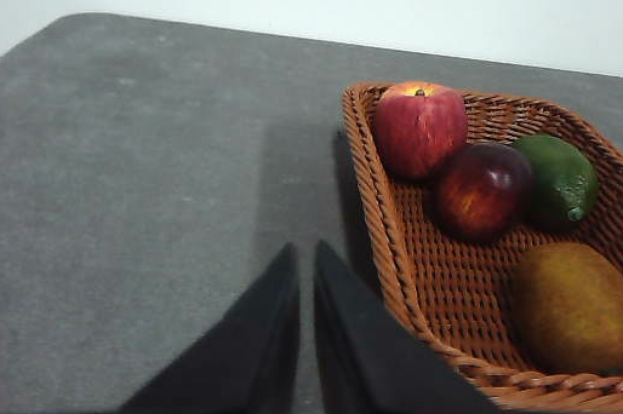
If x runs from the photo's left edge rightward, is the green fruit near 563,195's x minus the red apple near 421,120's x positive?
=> yes
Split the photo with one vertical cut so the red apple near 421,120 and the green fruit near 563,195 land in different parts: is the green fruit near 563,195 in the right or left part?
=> right
